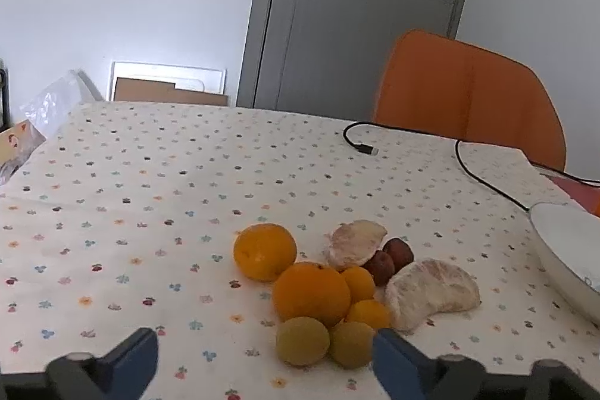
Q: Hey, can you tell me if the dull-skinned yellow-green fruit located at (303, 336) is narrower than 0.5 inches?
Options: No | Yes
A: No
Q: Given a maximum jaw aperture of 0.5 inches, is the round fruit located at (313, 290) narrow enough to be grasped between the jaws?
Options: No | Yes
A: No
